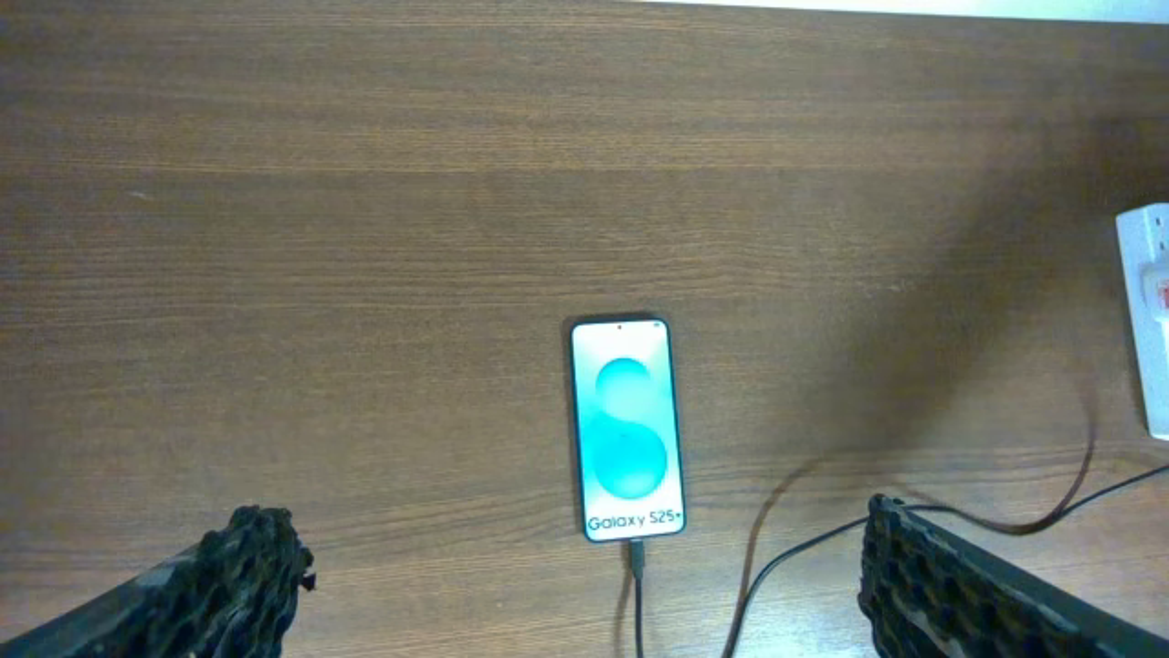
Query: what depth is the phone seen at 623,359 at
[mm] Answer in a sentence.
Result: Measured from the camera, the phone seen at 623,359 is 442 mm away.
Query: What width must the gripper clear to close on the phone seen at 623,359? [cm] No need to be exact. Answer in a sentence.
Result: For the phone seen at 623,359, the width is 7 cm.
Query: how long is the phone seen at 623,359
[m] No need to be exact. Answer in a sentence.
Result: Measured end to end, the phone seen at 623,359 is approximately 0.16 m.
